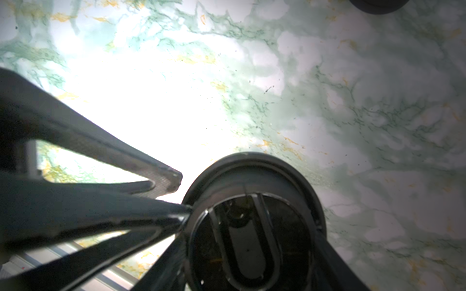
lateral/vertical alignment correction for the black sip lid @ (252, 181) Right: 0.2 in / up: 1.4 in.
